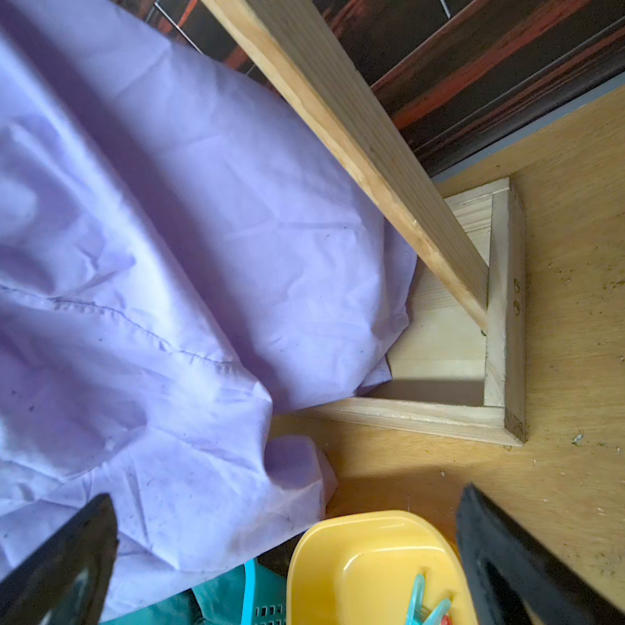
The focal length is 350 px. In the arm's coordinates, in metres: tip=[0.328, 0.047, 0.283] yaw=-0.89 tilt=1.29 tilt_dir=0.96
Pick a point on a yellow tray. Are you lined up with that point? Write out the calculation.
Yellow tray: at (360, 556)
Going straight down, the gripper lands at: (549, 589)
Offset right in the picture ≈ -0.145 m
Offset up in the picture ≈ 0.030 m
Picture right, in the arm's axes = (cos(yaw), sin(yaw)) = (cos(-0.89), sin(-0.89)) = (0.629, -0.777)
Picture up, in the arm's axes = (-sin(yaw), cos(yaw)) = (0.777, 0.629)
Move = offset right × picture right + offset up × picture up = -0.145 × (0.629, -0.777) + 0.030 × (0.777, 0.629) = (-0.068, 0.132) m
New position = tip + move = (0.328, 0.047) + (-0.068, 0.132) = (0.260, 0.179) m
Length of the move = √((-0.068)² + 0.132²) = 0.148 m
Lined up (within 0.02 m)? 0.148 ≥ 0.02, so no
